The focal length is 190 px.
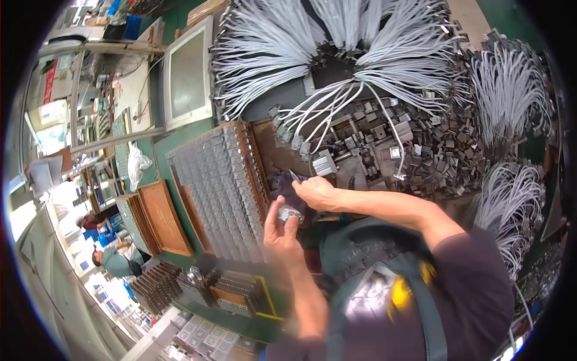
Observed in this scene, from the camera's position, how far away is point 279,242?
1.135 ft

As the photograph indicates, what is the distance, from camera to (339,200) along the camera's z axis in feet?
1.313

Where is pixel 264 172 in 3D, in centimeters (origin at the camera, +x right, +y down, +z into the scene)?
(-10.2, -2.3, 67.4)

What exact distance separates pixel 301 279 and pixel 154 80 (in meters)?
1.301

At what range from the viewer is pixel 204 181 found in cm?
58.5

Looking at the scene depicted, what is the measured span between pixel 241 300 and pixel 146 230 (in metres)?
1.297

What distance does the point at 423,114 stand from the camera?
0.449 m

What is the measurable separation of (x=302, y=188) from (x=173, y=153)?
533 mm

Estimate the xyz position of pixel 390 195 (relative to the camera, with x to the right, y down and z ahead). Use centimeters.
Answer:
(20.4, 3.6, 34.8)

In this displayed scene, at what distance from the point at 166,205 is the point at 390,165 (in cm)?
110.5

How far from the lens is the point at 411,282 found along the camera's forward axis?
0.726 feet

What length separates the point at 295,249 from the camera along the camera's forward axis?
0.334 meters

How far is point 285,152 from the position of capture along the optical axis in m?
0.645

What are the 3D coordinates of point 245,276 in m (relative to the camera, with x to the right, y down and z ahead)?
(-0.579, 1.194, 1.992)

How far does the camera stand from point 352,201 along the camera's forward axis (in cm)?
38.3

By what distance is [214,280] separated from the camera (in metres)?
1.922

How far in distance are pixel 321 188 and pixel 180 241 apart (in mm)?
967

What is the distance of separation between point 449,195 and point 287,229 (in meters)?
0.585
